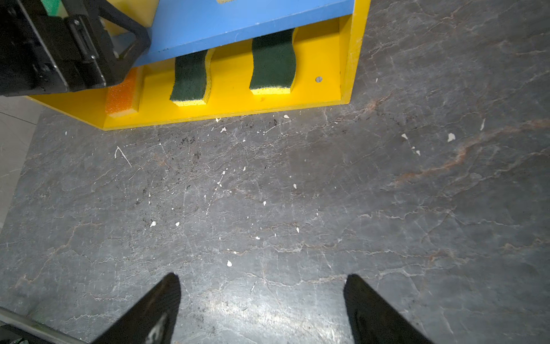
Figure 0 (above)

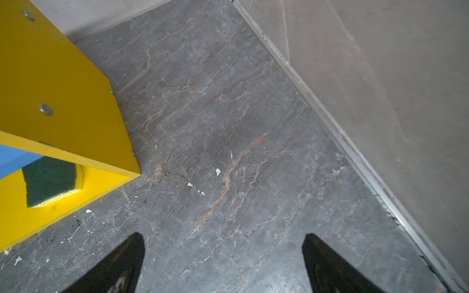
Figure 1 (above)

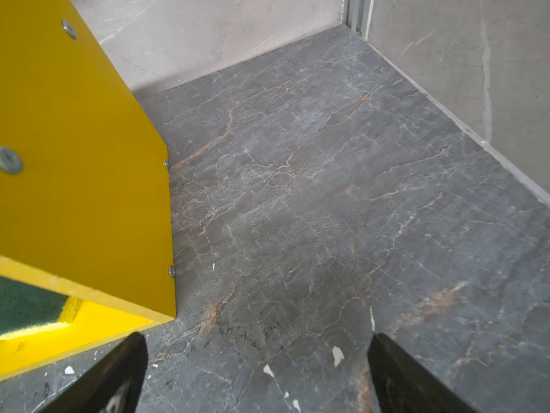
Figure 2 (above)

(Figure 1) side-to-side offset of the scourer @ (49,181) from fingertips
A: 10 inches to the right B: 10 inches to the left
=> B
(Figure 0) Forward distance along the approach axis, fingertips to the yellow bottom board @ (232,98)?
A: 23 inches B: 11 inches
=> B
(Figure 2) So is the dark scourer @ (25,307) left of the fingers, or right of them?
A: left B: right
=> A
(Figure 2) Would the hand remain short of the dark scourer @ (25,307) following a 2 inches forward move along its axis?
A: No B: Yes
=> B
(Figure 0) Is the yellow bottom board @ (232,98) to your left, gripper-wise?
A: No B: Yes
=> B
